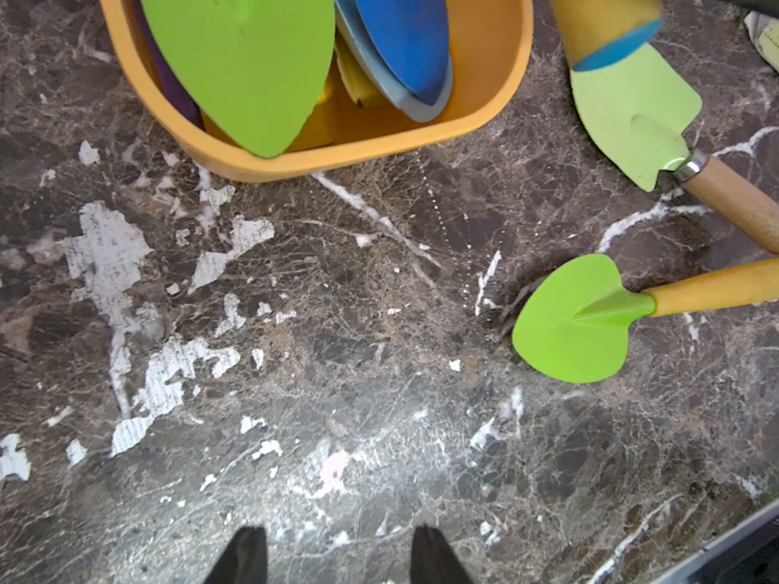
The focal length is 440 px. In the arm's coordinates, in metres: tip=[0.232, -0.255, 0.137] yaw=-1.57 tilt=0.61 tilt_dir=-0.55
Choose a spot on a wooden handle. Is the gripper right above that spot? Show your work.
Wooden handle: pixel (775, 278)
Where the gripper would land: (251, 422)
Gap right in the image: about 0.323 m
Gap up in the image: about 0.068 m
Image right, in the arm's axes = (cos(yaw), sin(yaw)) = (cos(-1.57), sin(-1.57)) = (0.001, -1.000)
Image up, in the arm's axes = (-sin(yaw), cos(yaw)) = (1.000, 0.001)
Move = gap right * image right + gap up * image up = 0.323 * (0.001, -1.000) + 0.068 * (1.000, 0.001) = (0.068, -0.323) m
Target = tip + move = (0.232, -0.255) + (0.068, -0.323) = (0.300, -0.578) m
Distance to move = sqrt(0.068^2 + (-0.323)^2) = 0.330 m
Lined up (within 0.02 m)? 0.330 >= 0.02, so no
